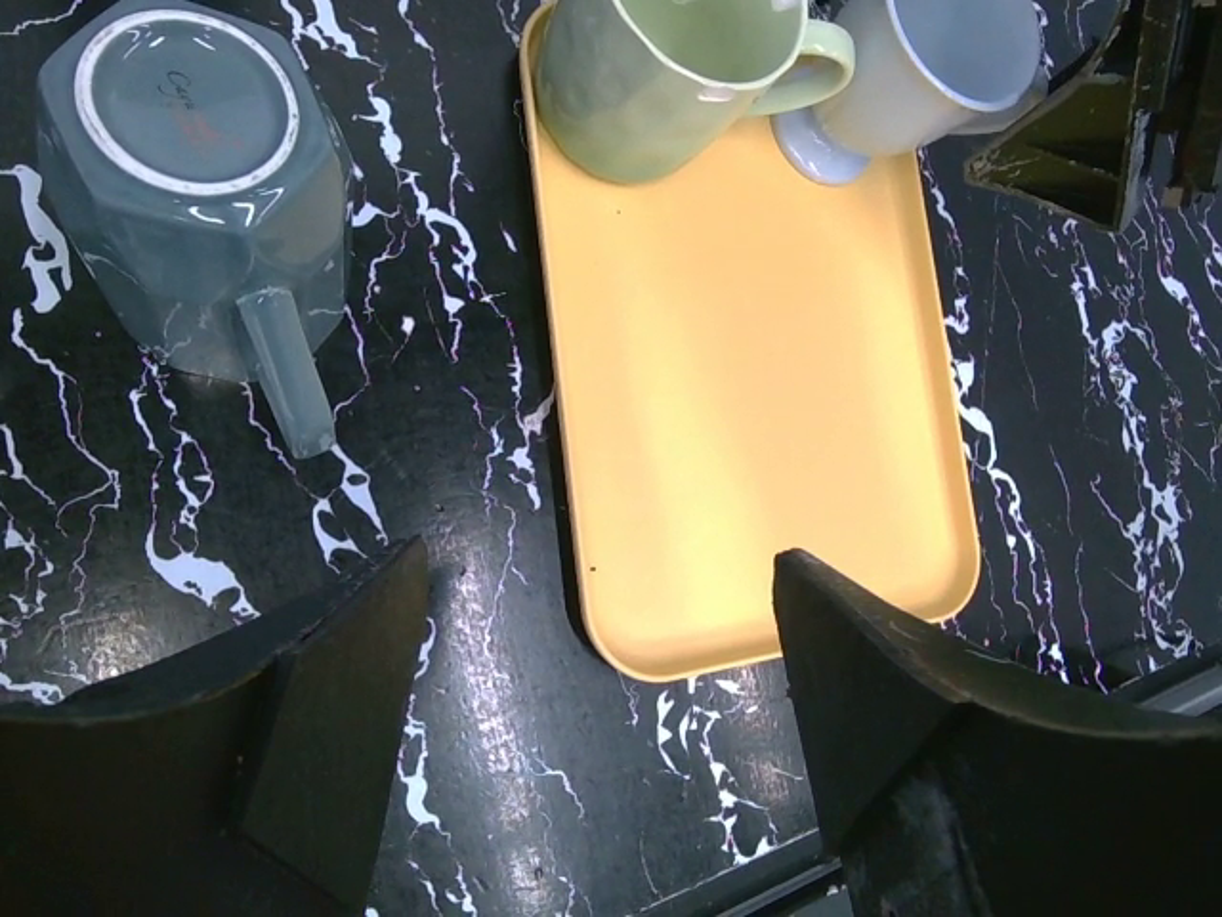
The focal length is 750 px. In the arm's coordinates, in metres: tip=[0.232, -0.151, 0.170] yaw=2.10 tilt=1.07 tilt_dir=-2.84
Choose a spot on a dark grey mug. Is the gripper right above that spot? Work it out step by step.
Dark grey mug: at (197, 163)
Going straight down, the gripper lands at: (451, 572)
Offset right in the picture ≈ -0.086 m
Offset up in the picture ≈ 0.092 m
Picture right, in the arm's axes = (cos(yaw), sin(yaw)) = (cos(2.10), sin(2.10)) = (-0.505, 0.863)
Picture up, in the arm's axes = (-sin(yaw), cos(yaw)) = (-0.863, -0.505)
Move = offset right * picture right + offset up * picture up = -0.086 * (-0.505, 0.863) + 0.092 * (-0.863, -0.505) = (-0.036, -0.121) m
Goal = tip + move = (0.232, -0.151) + (-0.036, -0.121) = (0.196, -0.272) m
Distance to move = sqrt((-0.036)^2 + (-0.121)^2) = 0.126 m
Lined up (within 0.02 m)? 0.126 >= 0.02, so no
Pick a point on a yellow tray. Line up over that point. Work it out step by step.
Yellow tray: at (745, 314)
Going straight down, the gripper lands at: (451, 572)
Offset right in the picture ≈ 0.135 m
Offset up in the picture ≈ 0.127 m
Picture right, in the arm's axes = (cos(yaw), sin(yaw)) = (cos(2.10), sin(2.10)) = (-0.505, 0.863)
Picture up, in the arm's axes = (-sin(yaw), cos(yaw)) = (-0.863, -0.505)
Move = offset right * picture right + offset up * picture up = 0.135 * (-0.505, 0.863) + 0.127 * (-0.863, -0.505) = (-0.178, 0.052) m
Goal = tip + move = (0.232, -0.151) + (-0.178, 0.052) = (0.054, -0.099) m
Distance to move = sqrt((-0.178)^2 + 0.052^2) = 0.185 m
Already lined up (within 0.02 m)? 0.185 >= 0.02, so no
